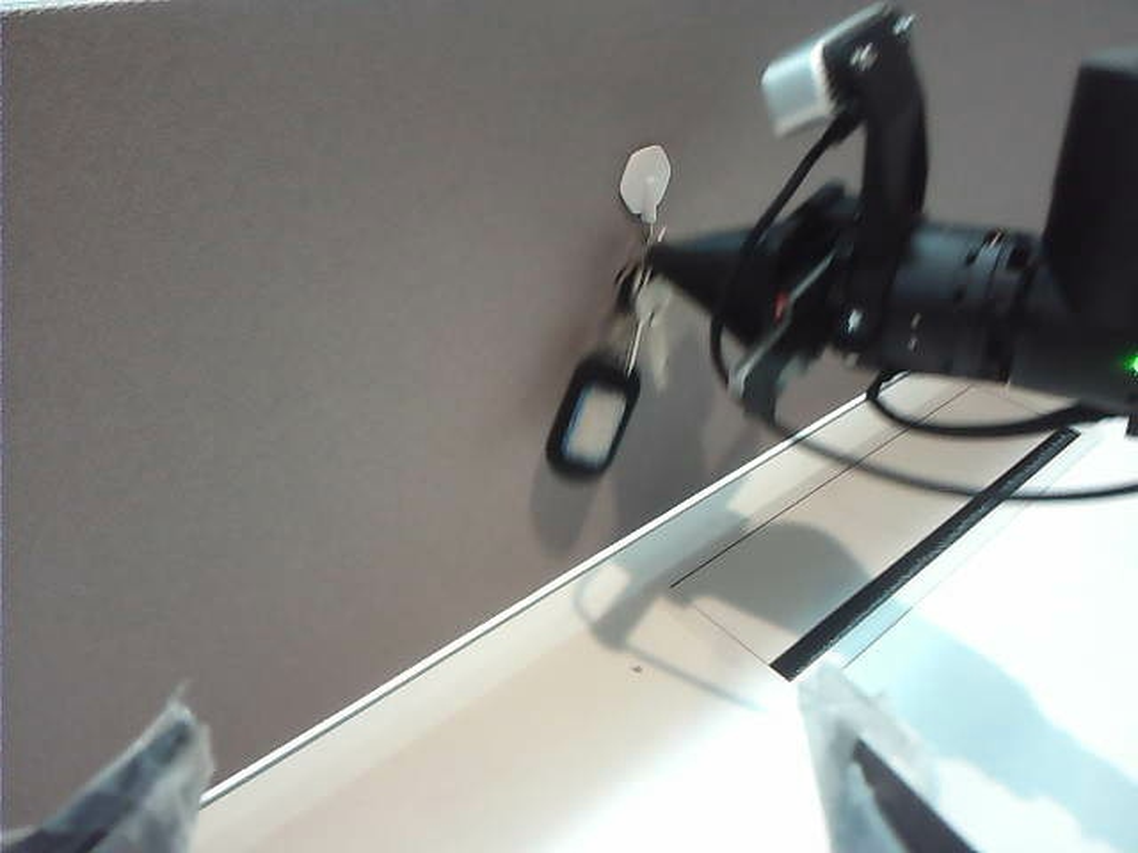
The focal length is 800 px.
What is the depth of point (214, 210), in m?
0.26
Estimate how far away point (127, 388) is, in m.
0.27
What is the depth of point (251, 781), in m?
0.40
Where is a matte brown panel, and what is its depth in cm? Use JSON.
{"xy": [320, 318], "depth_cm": 30.2}
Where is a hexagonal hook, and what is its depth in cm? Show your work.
Location: (646, 178)
Opposite edges: (634, 216), (654, 146)
Size in pixels = √((654 - 634)² + (216 - 146)²) = 73 px
True size ≈ 3.2 cm
Distance from the camera = focal length · true size / size in pixels = 800 · 3.2 / 73 = 35.1 cm
